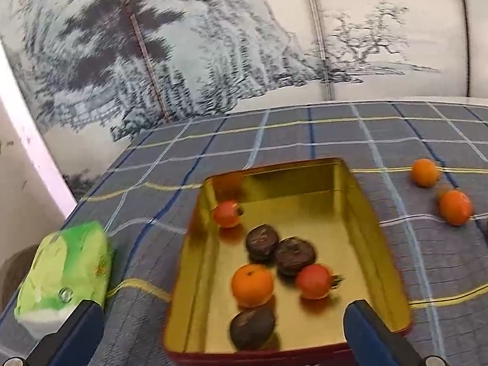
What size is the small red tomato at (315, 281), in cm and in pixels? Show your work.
Physical size ≈ 3.3 cm
Opposite edges: (301, 296), (328, 268)
Size in the image = √((328 - 301)² + (296 - 268)²) = 39 px
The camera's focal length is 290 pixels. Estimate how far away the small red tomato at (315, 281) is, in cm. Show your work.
Depth = focal length × physical size / size in the image = 290 × 3.3 / 39 = 24.5 cm
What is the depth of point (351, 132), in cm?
48.5
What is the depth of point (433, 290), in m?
0.207
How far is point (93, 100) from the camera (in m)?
0.811
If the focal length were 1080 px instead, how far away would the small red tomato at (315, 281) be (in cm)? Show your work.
Depth = focal length × physical size / size in the image = 1080 × 3.3 / 39 = 91.4 cm
